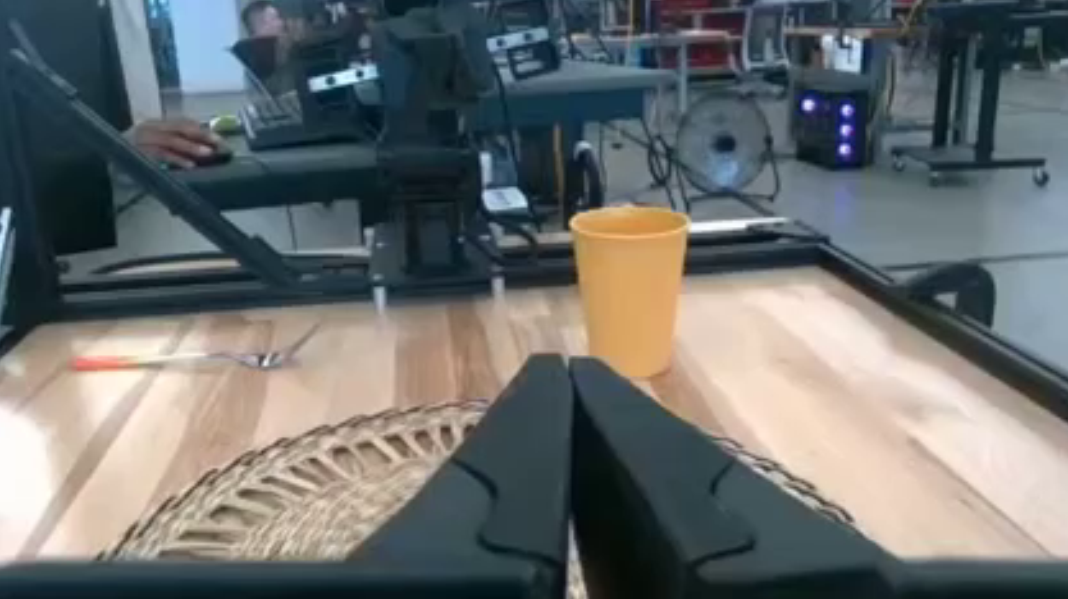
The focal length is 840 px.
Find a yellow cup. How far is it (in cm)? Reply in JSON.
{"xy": [636, 305], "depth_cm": 55.8}
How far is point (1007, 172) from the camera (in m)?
4.675
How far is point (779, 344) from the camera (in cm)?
61.9
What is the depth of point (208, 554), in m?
0.405
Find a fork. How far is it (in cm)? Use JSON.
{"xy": [257, 359], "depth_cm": 64.1}
